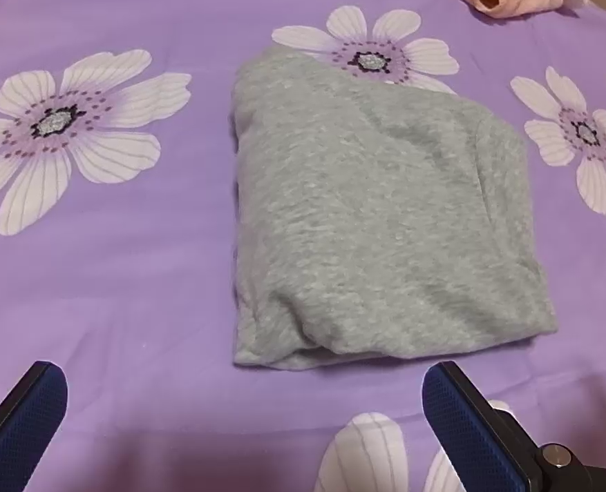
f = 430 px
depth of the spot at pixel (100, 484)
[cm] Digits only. 17.0
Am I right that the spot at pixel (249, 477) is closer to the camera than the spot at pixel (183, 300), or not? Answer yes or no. yes
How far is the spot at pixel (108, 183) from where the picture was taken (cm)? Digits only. 28.9
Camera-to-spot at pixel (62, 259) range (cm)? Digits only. 24.5
